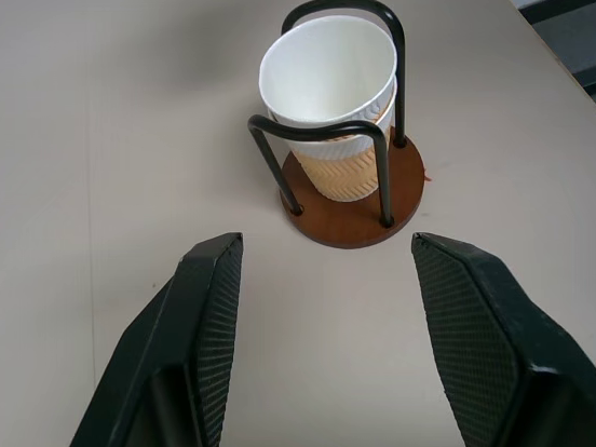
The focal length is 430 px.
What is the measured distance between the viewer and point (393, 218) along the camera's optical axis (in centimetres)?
28.1

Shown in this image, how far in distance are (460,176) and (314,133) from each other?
141mm

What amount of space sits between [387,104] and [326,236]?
103 millimetres

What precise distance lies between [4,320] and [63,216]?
0.307ft

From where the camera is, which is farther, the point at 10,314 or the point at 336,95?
the point at 10,314

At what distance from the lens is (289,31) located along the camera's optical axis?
23.2cm

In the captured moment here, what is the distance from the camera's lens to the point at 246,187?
12.74 inches

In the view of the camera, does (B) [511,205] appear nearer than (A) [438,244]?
No

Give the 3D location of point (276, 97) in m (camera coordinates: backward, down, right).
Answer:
(-0.233, -0.069, -0.012)

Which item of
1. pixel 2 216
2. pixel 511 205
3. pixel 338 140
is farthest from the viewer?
pixel 2 216

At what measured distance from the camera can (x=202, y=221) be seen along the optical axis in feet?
1.055

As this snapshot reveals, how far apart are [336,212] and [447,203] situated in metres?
0.076

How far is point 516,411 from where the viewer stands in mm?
64

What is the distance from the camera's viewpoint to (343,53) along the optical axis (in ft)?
0.791

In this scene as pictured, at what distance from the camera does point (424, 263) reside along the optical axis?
10.1 cm

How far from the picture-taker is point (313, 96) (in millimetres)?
252

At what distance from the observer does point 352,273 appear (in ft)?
0.932

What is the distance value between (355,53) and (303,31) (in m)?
0.031

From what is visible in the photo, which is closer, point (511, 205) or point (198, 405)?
point (198, 405)

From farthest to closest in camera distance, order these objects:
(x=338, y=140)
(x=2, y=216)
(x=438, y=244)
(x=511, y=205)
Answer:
(x=2, y=216) → (x=511, y=205) → (x=338, y=140) → (x=438, y=244)

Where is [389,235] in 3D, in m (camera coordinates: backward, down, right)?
(-0.283, 0.008, 0.060)

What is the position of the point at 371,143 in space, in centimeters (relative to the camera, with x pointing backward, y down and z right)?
(-22.6, -4.3, 3.9)

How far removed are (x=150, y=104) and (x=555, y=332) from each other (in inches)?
15.07
